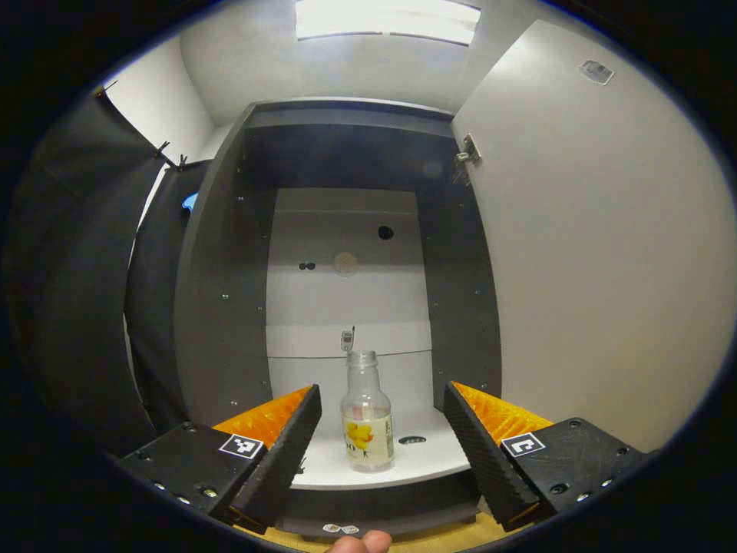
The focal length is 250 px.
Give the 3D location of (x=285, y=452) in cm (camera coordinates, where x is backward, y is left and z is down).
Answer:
(-7.6, 3.8, 8.5)

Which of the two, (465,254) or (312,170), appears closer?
(465,254)

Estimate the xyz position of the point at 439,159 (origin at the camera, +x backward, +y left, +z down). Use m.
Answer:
(-0.375, -0.121, -0.235)

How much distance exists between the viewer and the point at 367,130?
308 millimetres

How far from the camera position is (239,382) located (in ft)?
0.856

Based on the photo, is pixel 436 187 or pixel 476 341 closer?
pixel 476 341

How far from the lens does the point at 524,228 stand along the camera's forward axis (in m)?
0.208

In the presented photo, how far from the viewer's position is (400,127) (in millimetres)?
302

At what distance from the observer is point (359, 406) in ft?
0.735

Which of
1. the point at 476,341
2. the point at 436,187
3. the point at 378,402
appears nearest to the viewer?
the point at 378,402

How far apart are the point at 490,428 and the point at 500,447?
17 mm

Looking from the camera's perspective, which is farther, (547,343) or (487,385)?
(487,385)

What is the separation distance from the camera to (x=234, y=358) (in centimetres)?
26.2

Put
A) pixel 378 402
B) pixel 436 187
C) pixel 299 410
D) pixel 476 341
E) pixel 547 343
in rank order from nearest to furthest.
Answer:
pixel 299 410 → pixel 547 343 → pixel 378 402 → pixel 476 341 → pixel 436 187

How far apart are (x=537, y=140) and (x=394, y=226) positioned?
0.356m

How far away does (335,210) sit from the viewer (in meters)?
0.495

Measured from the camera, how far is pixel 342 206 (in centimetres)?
49.9

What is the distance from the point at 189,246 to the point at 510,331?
0.339 meters

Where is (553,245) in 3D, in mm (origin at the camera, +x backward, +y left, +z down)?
(-171, -163, -32)

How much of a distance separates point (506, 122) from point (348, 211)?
36.1cm

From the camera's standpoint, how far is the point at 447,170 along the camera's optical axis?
0.359 metres

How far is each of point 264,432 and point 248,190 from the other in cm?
34.7

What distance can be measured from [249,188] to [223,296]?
0.187 m
